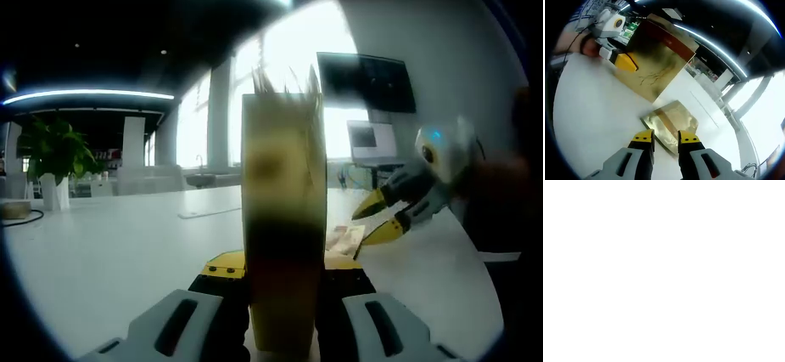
What's the distance from my viewpoint to the single gold mask packet at (672, 120)? Roughly is fine. 19 cm
Which sits in front relative to the camera, point (669, 156) or point (734, 72)? point (669, 156)
Which one's nearer, point (631, 85) or point (637, 30)? point (637, 30)
I'd like the distance from the camera to point (723, 90). Roughly is fine. 464 cm
Tell me the depth offset from point (602, 104) to point (732, 97). Roughly is fine. 300 cm
